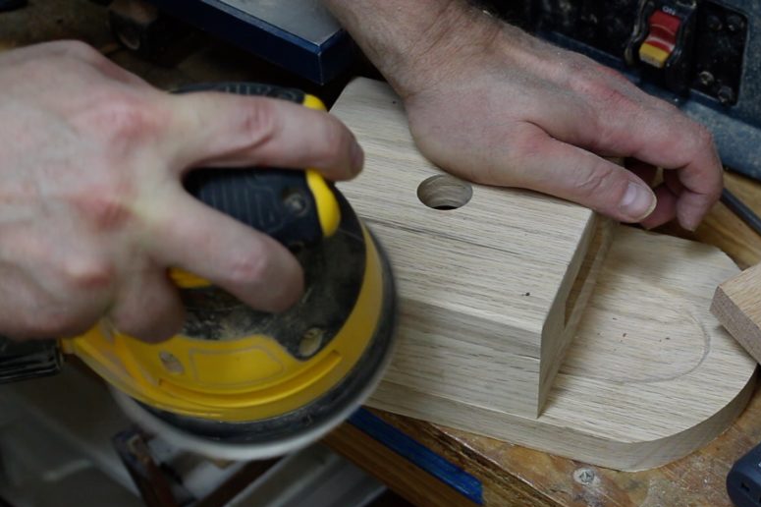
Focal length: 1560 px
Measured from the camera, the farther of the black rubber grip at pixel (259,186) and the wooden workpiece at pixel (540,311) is the wooden workpiece.
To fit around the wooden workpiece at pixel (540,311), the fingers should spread 115 mm.
